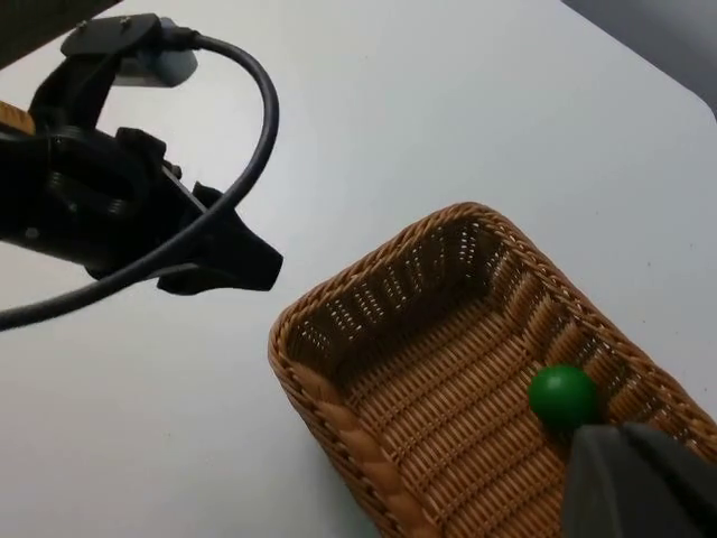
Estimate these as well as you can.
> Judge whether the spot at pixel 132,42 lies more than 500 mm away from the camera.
No
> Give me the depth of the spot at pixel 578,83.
Close to 625 mm.
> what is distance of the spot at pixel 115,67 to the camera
The spot at pixel 115,67 sits about 292 mm away.
